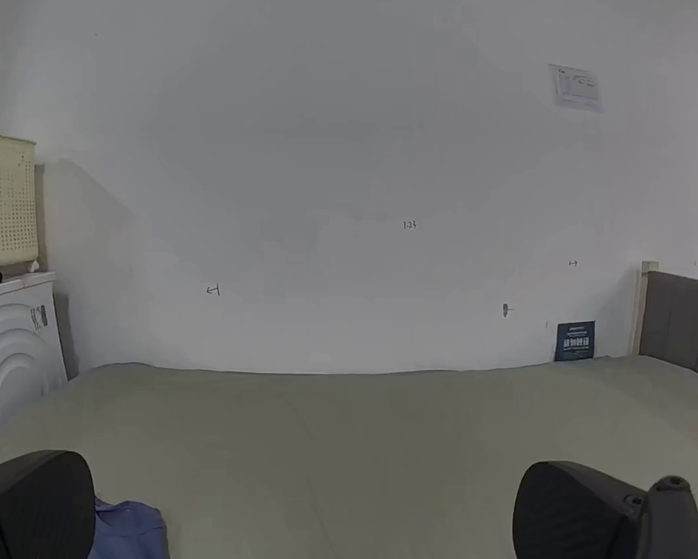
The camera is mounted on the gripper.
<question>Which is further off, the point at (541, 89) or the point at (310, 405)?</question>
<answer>point at (541, 89)</answer>
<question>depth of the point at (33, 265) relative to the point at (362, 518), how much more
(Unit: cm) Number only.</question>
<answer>51.5</answer>
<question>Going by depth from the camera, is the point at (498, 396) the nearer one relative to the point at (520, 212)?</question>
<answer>Yes</answer>
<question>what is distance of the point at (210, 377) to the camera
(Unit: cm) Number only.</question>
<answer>111.3</answer>
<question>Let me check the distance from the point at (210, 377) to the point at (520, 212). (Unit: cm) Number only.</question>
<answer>114.7</answer>
